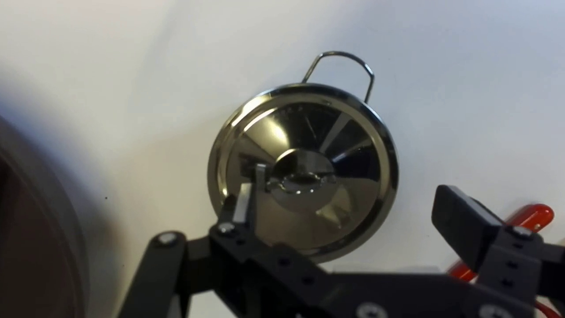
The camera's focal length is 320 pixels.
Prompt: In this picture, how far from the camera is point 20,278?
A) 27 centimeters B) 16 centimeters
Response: A) 27 centimeters

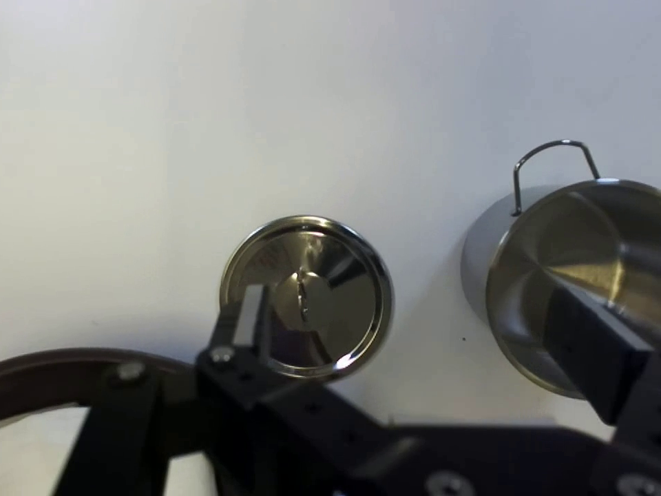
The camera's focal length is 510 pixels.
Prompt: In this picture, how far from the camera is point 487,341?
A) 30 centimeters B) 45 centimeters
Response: A) 30 centimeters

